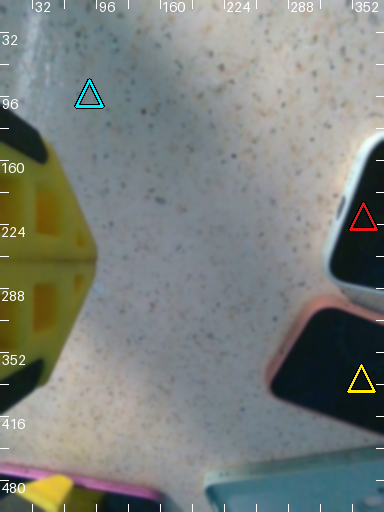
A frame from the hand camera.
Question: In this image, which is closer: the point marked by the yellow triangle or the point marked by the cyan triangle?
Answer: The point marked by the cyan triangle is closer to the camera.

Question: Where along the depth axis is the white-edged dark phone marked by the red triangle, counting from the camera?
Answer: I'd say 0.140 m.

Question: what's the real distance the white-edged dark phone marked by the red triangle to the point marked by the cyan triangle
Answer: Just about 0.136 m.

